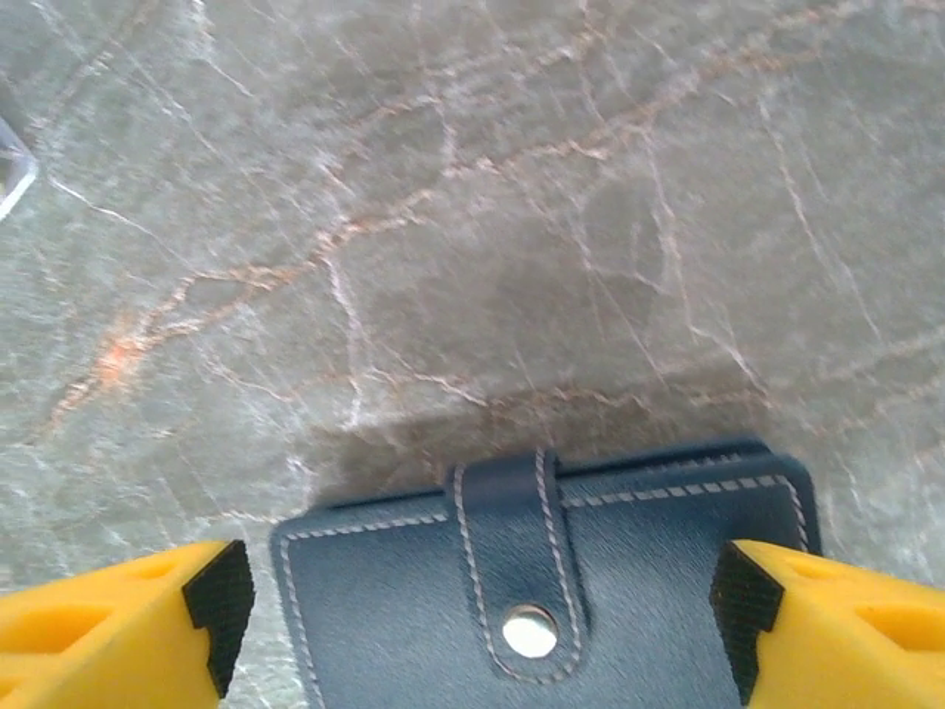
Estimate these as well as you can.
how far up or down should you move the gripper, in its own frame, to line up on the wallet near x=443, y=621? 2.6cm down.
How far does the TCP still need to travel forward to reach the level of the wallet near x=443, y=621? Approximately 1.1cm.
